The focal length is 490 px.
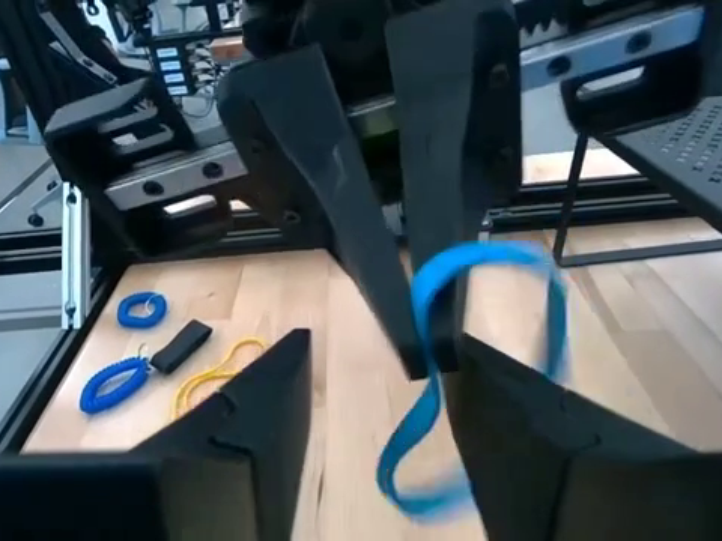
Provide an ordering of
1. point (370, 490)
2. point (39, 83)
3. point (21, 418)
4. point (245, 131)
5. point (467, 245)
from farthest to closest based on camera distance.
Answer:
point (39, 83) → point (21, 418) → point (370, 490) → point (245, 131) → point (467, 245)

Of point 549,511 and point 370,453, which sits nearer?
point 549,511

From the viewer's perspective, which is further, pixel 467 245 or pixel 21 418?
pixel 21 418

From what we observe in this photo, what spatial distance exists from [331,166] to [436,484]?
0.269 m

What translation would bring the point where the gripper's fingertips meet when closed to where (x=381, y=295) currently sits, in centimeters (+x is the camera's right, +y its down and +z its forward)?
(-0.1, -1.3, -0.8)

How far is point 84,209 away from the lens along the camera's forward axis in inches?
19.64

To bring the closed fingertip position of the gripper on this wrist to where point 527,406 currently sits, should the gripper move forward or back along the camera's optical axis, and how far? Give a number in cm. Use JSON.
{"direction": "back", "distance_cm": 3.7}

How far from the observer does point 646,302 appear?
44.5 centimetres

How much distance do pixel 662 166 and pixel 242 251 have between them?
1.326 ft

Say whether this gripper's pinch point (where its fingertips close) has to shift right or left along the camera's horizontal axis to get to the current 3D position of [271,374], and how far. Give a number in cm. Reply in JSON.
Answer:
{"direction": "left", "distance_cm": 1.9}

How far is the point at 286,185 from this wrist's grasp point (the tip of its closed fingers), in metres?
0.054

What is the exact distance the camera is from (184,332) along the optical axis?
43.4 centimetres

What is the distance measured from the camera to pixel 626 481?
52mm

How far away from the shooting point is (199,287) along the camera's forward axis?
0.509 m

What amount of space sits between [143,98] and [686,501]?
0.143 metres

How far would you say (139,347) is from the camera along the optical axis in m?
0.441

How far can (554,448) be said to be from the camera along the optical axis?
0.212ft

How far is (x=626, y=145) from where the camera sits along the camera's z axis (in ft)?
1.169

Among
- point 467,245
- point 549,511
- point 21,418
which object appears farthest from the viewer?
point 21,418

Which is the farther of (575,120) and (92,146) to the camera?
(575,120)

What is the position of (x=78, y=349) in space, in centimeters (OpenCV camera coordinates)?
(-27.4, 7.6, 46.0)

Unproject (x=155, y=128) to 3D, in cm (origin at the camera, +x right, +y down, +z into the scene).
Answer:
(-6.0, -4.1, 13.9)

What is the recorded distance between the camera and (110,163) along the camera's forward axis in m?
0.142

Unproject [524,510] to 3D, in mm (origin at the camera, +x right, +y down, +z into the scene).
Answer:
(24, 35, 73)

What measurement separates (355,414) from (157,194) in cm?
26.3

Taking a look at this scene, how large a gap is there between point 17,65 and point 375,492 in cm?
47.0
